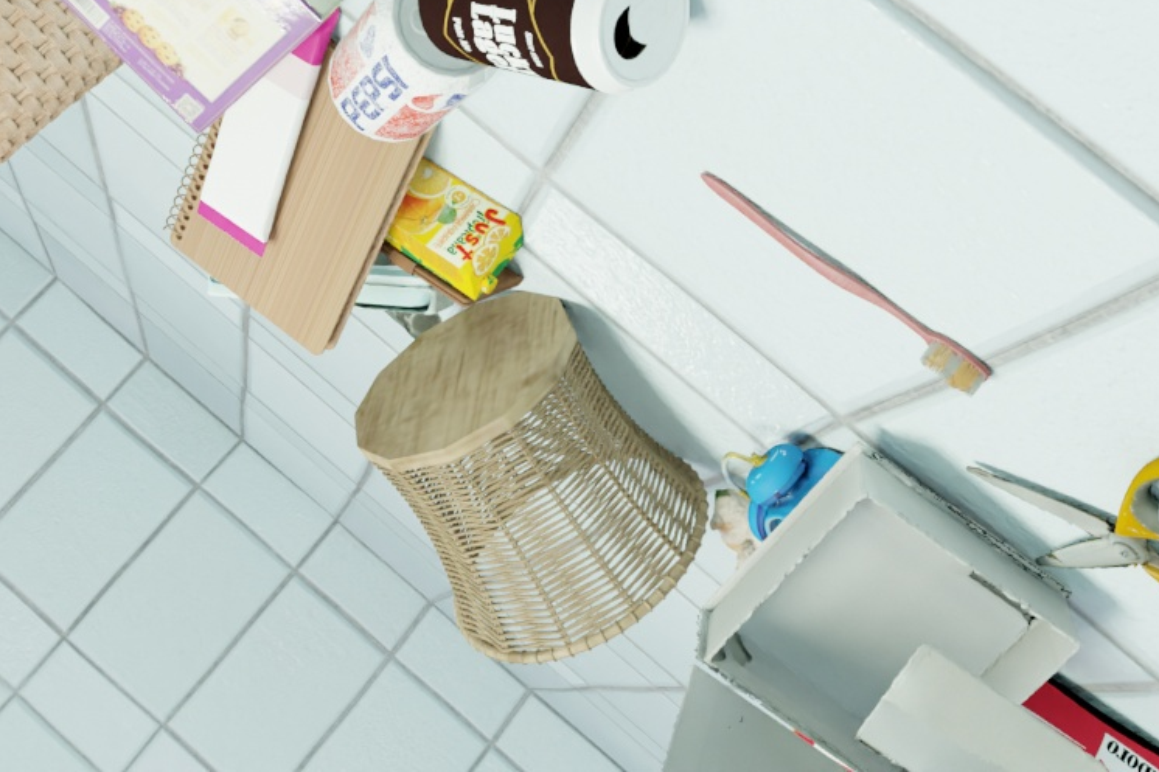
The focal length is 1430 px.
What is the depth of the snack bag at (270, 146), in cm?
100.8
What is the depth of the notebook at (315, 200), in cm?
103.4
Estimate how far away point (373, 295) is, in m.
1.122
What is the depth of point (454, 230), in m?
1.024
